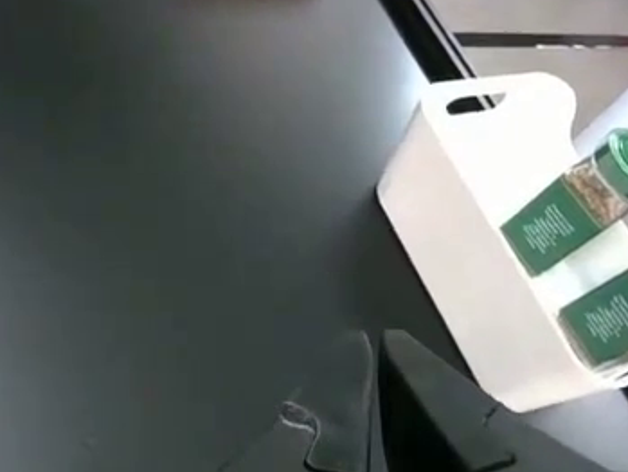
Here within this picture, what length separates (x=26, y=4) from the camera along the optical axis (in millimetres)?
380

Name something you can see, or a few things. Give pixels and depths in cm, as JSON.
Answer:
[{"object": "white tray", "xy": [475, 247], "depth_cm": 31.9}]

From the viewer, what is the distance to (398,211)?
1.238 ft

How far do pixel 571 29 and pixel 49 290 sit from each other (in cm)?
262.8

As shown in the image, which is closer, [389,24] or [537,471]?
[537,471]

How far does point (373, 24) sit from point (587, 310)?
0.961ft

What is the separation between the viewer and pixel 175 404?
282 mm

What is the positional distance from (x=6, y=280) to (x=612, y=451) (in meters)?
0.362

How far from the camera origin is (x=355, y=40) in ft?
1.581

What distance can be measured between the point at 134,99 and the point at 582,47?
246.0 centimetres

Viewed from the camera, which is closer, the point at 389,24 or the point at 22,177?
the point at 22,177

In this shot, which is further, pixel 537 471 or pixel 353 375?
pixel 353 375

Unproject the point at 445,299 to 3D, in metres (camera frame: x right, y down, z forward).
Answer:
(0.080, 0.039, 0.355)

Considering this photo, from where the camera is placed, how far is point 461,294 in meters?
0.340

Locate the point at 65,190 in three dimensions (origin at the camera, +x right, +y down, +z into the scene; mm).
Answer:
(-134, -25, 321)

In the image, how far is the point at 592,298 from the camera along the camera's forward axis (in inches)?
14.01

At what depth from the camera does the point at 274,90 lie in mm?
418

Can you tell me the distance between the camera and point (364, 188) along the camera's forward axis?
39.9 cm
